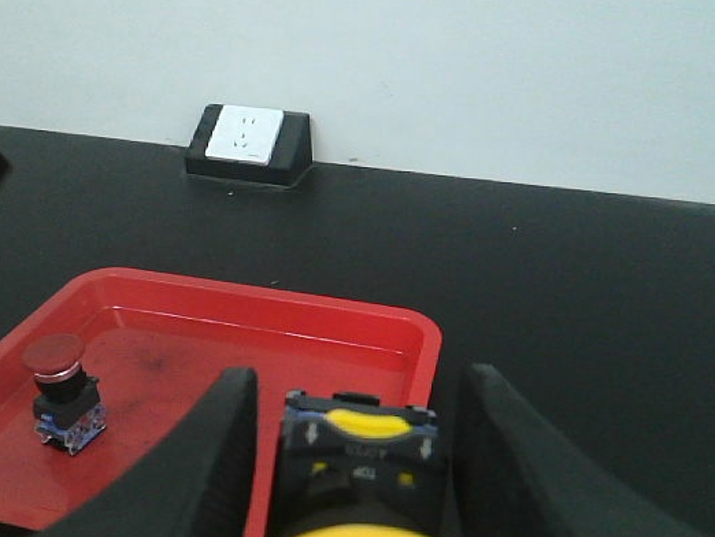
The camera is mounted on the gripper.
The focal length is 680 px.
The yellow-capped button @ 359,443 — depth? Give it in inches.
4.2 inches

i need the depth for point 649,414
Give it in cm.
51.8 centimetres

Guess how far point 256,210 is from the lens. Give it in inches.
31.7 inches

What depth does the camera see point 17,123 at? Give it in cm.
102.8 centimetres

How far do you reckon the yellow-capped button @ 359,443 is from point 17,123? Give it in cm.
108.4 centimetres

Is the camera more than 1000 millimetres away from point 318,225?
no

